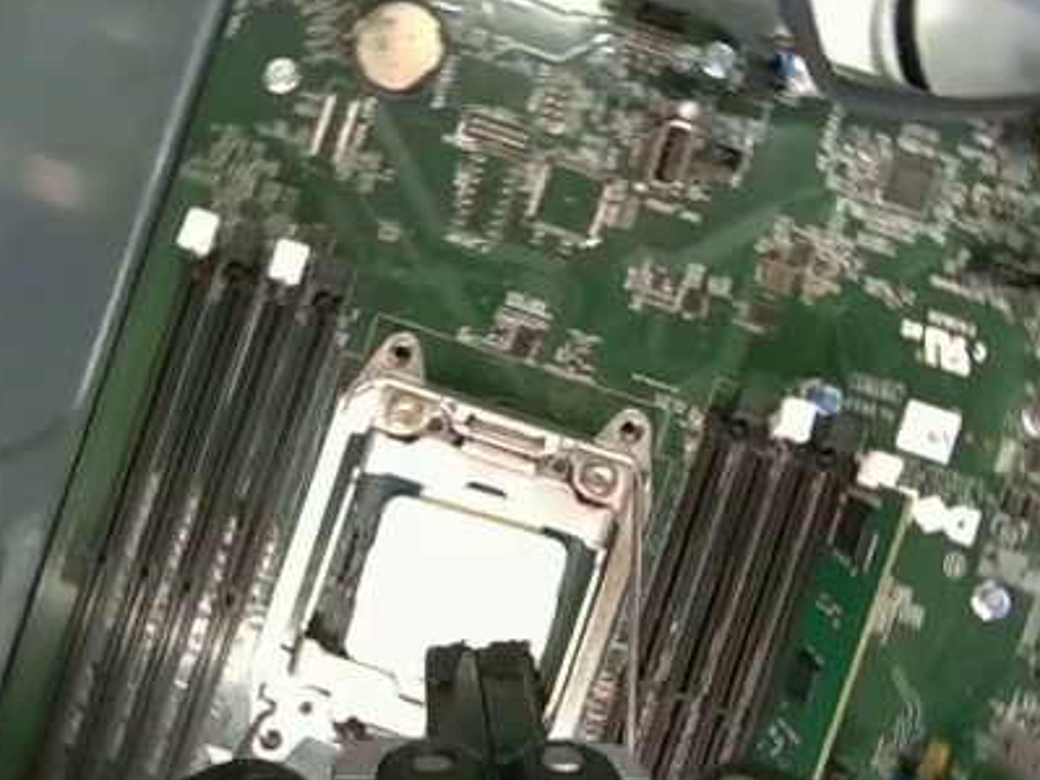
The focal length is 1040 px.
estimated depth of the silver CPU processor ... 23.0 centimetres.
